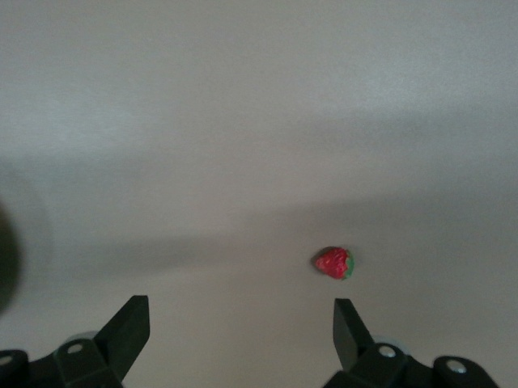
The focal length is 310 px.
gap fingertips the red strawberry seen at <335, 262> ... 6 inches
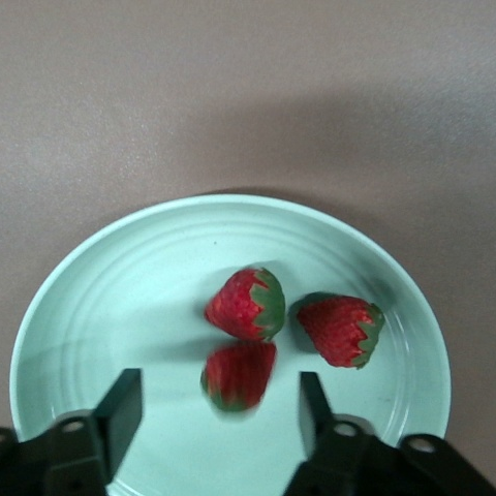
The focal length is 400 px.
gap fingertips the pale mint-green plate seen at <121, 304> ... 3 inches
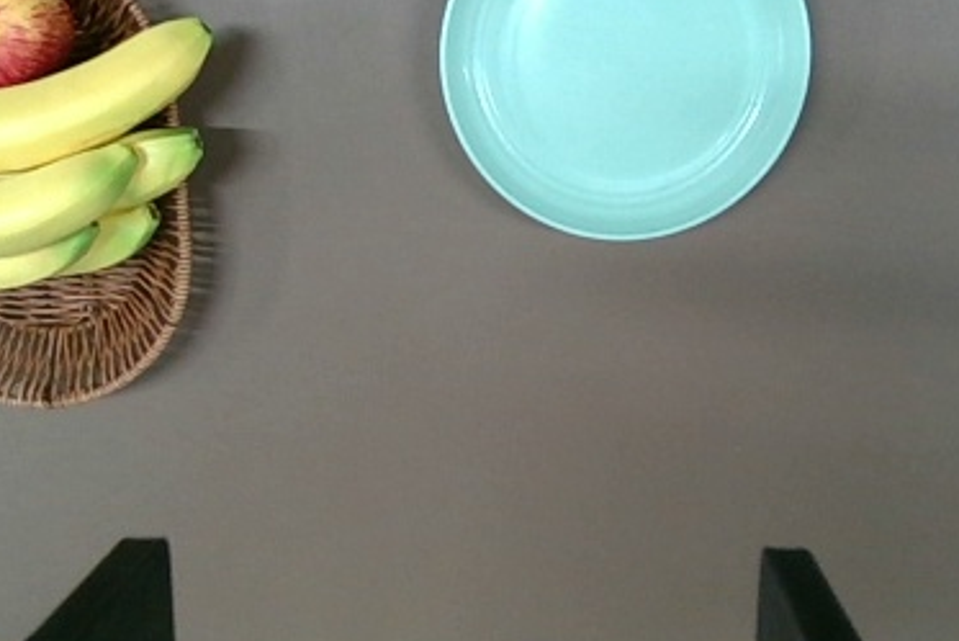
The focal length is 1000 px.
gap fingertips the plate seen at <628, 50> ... 17 inches
